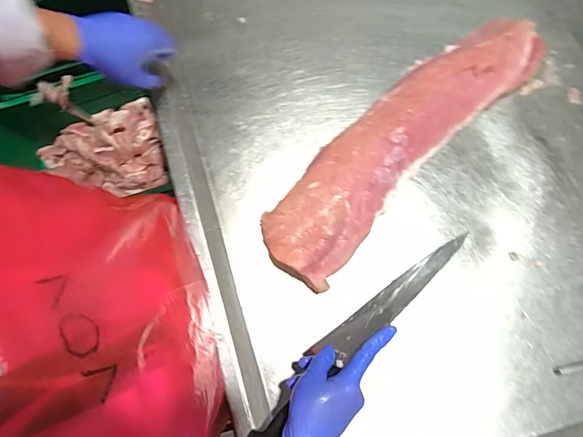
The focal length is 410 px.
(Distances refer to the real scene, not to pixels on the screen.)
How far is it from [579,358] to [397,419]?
0.259m

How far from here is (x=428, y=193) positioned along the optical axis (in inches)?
24.89

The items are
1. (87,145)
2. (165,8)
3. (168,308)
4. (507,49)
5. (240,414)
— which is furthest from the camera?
(87,145)

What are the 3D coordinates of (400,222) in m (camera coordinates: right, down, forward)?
(0.269, 0.010, 1.018)

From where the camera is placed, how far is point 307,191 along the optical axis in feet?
1.919

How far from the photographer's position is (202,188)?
0.630 metres

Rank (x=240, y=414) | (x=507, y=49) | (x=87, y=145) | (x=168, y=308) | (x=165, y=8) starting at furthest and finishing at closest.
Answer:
(x=87, y=145) > (x=165, y=8) > (x=507, y=49) > (x=240, y=414) > (x=168, y=308)

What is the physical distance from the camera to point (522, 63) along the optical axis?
2.136ft

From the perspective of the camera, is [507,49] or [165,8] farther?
[165,8]

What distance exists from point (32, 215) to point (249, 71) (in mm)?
484

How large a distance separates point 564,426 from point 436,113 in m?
0.454

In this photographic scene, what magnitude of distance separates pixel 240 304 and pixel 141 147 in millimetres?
739

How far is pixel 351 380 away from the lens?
1.490 feet

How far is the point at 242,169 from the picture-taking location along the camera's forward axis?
64.4 centimetres

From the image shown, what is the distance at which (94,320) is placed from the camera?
0.277m

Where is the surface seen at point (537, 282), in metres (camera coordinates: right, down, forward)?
(0.354, 0.092, 0.593)

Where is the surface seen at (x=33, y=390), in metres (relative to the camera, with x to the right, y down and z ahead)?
(-0.137, 0.091, 0.218)

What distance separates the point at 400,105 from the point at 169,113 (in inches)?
13.99

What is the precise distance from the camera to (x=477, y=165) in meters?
0.640

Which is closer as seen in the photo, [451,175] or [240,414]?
[240,414]

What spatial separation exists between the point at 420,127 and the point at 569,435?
452 millimetres

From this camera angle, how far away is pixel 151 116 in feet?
3.847

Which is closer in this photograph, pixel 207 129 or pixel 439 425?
pixel 439 425
